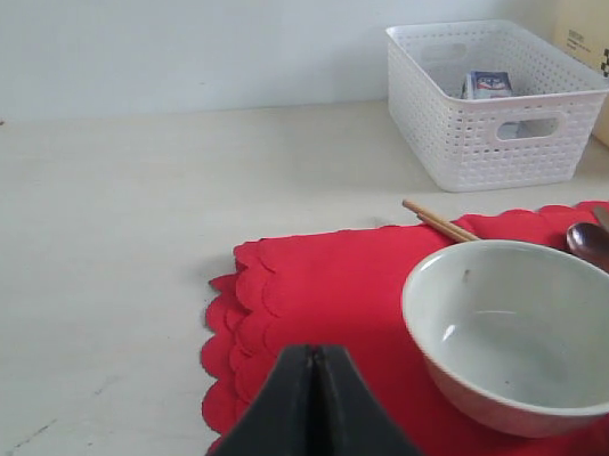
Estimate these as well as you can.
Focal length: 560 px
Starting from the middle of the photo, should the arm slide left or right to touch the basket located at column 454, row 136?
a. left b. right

b

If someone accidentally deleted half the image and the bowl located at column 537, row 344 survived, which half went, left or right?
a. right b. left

b

